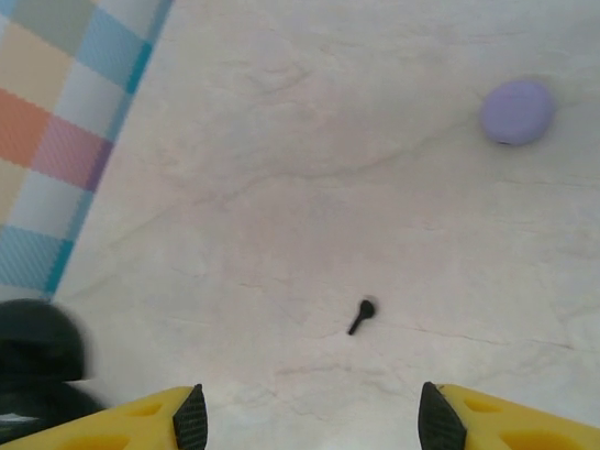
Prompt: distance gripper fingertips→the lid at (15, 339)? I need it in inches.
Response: ~3.1 in.

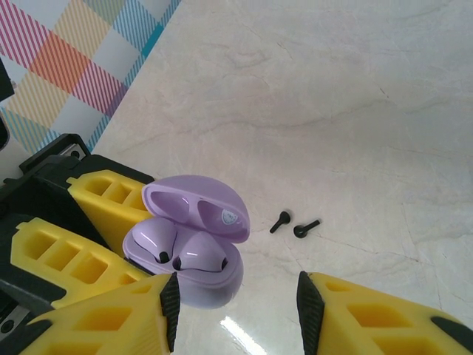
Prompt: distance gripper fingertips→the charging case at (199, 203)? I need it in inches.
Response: ~1.3 in.

